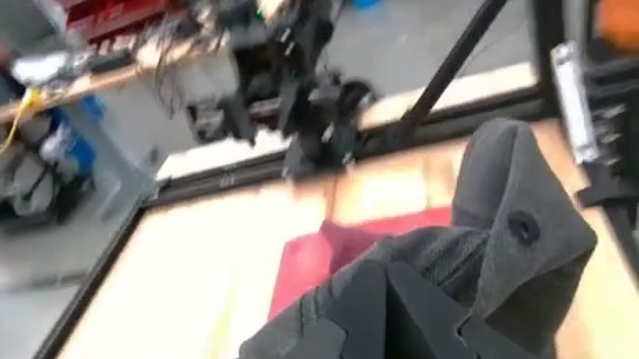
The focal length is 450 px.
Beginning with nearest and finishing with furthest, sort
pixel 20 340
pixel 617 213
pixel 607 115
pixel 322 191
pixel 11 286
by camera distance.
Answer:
pixel 617 213
pixel 607 115
pixel 322 191
pixel 20 340
pixel 11 286

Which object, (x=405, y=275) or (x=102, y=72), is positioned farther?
(x=102, y=72)

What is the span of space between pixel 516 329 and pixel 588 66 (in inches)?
23.85

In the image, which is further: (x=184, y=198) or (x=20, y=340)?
(x=20, y=340)

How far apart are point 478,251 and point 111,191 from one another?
3726 millimetres

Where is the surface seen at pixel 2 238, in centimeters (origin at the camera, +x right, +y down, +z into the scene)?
(-240.5, 45.1, 348.3)

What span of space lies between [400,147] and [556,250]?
64.3 cm

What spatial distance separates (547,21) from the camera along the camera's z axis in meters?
0.56

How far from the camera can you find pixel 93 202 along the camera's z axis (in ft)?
11.24

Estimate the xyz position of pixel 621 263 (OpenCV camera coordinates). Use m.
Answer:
(0.320, 0.088, 0.447)

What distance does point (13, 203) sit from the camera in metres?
3.31

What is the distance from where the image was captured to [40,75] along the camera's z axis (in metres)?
2.68

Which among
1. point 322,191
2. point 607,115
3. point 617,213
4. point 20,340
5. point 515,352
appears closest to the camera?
point 515,352

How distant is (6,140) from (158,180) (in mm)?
2499

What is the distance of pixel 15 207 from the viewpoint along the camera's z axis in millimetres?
3307

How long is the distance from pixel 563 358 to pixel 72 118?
130.45 inches

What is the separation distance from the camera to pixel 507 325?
117 mm

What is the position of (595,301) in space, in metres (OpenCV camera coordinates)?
(0.278, 0.123, 0.424)

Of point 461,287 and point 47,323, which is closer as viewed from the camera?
point 461,287

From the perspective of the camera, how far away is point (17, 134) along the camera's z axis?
327.5 cm

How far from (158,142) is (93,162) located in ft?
2.67

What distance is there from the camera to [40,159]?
11.144ft

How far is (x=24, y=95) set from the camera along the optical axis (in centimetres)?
259.1
